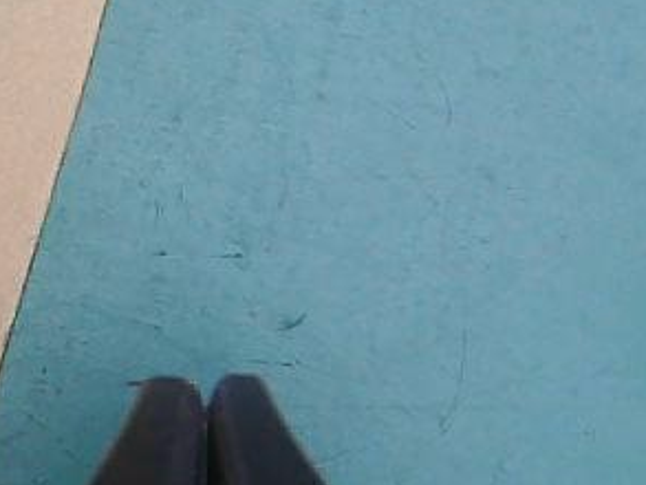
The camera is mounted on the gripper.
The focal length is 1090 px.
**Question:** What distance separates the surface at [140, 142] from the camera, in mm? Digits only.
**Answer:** 289

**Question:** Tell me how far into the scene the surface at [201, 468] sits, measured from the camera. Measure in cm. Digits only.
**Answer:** 10.1

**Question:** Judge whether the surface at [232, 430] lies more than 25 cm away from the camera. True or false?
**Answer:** false

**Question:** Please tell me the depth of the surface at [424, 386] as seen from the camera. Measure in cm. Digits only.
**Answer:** 29.3

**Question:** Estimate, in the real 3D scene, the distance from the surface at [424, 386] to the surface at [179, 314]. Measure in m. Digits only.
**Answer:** 0.066

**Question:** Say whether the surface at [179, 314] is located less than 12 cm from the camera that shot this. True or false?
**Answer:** false

